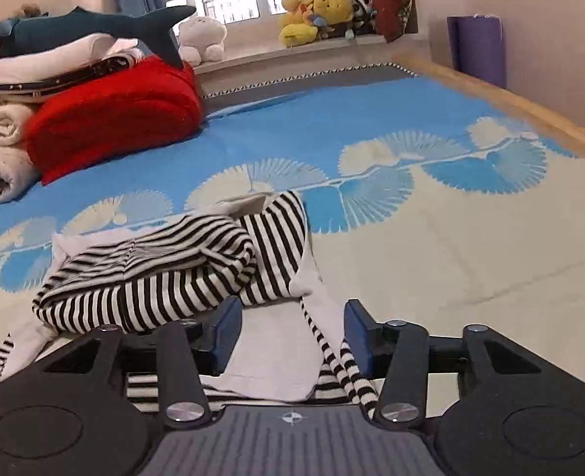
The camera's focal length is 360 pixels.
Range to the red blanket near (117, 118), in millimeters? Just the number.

929

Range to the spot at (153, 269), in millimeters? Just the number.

446

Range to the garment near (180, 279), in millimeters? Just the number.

434

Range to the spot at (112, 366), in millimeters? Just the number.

71

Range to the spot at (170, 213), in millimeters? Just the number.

663

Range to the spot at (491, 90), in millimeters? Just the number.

830

